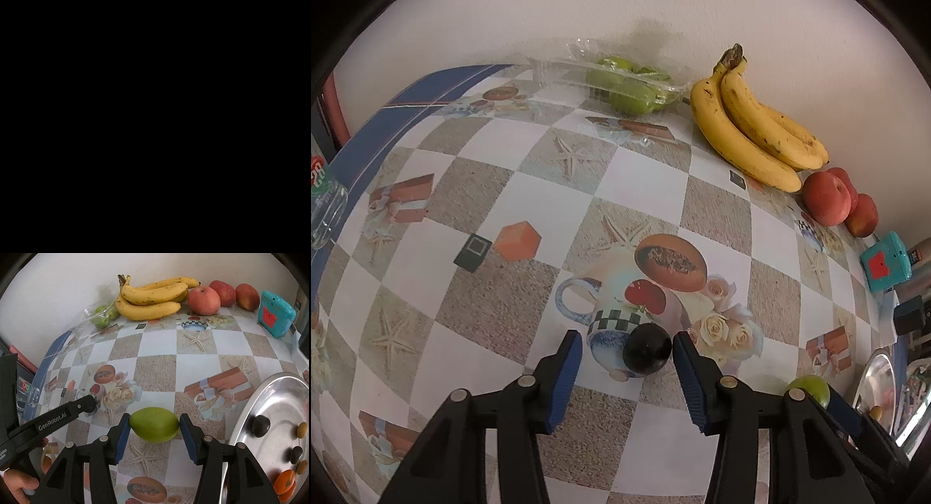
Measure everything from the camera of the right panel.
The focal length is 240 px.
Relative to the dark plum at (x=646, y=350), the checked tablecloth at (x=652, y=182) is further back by 0.070m.
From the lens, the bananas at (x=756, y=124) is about 0.183m away.
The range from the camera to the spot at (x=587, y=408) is 0.115m.
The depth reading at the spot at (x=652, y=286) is 0.150m.
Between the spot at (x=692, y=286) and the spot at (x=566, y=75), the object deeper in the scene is the spot at (x=566, y=75).
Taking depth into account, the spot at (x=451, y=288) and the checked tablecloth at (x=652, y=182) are 0.166m apart.
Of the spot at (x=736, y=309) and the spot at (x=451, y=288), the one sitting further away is the spot at (x=736, y=309).
